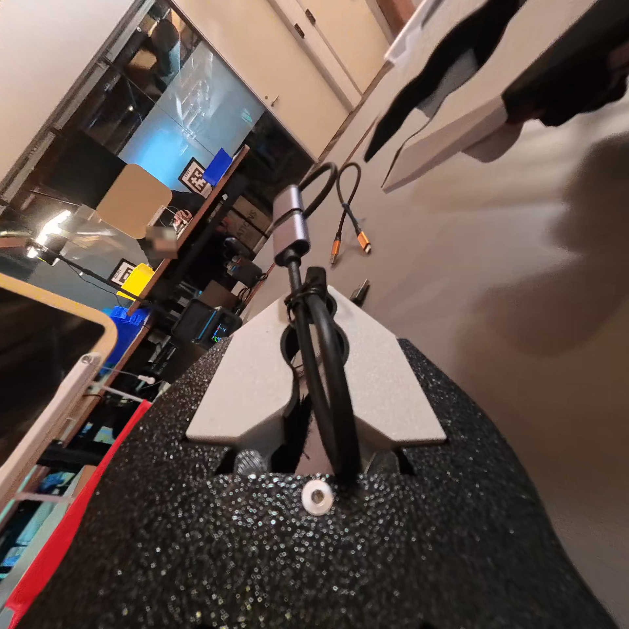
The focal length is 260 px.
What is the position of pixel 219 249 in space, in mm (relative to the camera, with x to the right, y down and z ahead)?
(-600, -411, 1658)

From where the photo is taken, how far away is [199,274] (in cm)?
181.0

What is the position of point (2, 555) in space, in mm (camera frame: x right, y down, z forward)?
(-1939, 1501, 1642)

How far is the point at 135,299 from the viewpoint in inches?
57.24

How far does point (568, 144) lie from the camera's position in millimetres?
189

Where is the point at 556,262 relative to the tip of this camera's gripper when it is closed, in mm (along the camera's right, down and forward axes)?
(140, -15, 1)

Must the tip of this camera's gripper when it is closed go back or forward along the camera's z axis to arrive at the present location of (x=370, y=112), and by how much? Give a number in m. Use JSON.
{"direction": "forward", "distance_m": 0.448}

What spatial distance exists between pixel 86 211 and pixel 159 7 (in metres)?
3.063

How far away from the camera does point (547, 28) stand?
104 mm

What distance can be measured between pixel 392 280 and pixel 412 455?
205 millimetres

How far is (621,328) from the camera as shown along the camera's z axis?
0.389 feet

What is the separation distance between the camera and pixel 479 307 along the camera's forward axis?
17.3 centimetres

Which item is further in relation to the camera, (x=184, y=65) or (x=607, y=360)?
(x=184, y=65)

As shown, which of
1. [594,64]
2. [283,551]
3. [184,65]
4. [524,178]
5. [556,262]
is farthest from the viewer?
[184,65]

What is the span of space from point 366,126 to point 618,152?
0.520 metres

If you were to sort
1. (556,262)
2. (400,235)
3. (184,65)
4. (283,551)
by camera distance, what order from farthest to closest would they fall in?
(184,65), (400,235), (556,262), (283,551)

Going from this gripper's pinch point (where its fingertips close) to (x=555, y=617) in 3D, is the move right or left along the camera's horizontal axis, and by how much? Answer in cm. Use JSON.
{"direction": "right", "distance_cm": 3.4}

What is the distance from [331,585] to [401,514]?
0.016 meters

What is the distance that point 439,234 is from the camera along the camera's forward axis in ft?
0.771

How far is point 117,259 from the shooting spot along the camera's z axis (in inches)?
130.51

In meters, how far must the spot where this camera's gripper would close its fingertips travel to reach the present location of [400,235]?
0.168

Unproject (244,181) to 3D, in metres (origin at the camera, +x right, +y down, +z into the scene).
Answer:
(-0.429, -0.816, 1.625)

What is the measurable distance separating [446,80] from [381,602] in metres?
0.221

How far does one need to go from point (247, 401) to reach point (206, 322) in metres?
0.427

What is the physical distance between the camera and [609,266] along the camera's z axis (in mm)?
134

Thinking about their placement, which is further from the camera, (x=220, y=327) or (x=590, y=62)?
(x=220, y=327)

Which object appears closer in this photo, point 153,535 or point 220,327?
point 153,535
